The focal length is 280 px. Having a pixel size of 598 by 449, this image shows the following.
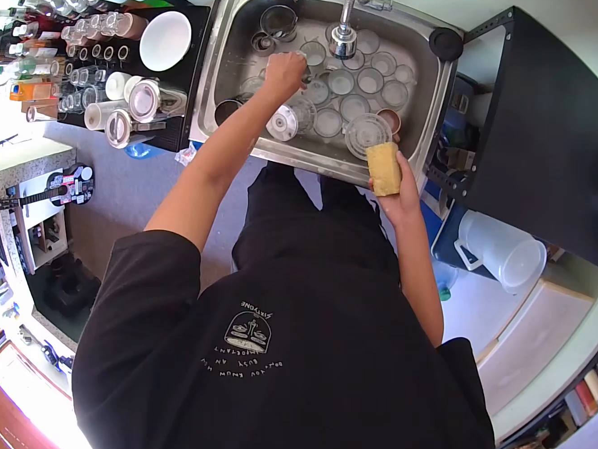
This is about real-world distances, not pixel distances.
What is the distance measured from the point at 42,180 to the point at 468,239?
2.35 metres

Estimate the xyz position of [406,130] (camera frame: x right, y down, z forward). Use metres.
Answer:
(0.310, -0.263, 0.714)

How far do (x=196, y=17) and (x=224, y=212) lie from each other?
1.30 metres

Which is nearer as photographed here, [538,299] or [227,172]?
[227,172]

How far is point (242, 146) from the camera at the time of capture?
1.276 feet

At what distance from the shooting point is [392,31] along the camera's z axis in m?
0.57

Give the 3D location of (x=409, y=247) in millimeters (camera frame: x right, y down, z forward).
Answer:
(203, 44, 481)

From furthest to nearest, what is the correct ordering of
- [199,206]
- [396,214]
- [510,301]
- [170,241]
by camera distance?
[510,301] → [396,214] → [199,206] → [170,241]

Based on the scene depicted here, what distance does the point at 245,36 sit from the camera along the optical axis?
2.160 ft

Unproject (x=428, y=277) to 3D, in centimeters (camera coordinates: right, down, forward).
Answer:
(23.5, 9.9, 45.9)

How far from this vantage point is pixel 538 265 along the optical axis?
46.3 cm

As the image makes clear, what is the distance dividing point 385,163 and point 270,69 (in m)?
0.30

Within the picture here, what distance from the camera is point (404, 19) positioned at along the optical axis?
50.6cm

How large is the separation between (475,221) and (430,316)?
339 millimetres

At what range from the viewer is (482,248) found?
1.884 ft

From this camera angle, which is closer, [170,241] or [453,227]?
[170,241]

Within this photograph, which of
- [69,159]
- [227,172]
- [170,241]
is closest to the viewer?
[170,241]

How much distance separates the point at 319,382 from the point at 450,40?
74.2 cm

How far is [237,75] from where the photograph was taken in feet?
2.38

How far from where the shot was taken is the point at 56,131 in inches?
64.03

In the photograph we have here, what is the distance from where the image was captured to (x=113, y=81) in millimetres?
554

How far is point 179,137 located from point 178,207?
1.534ft
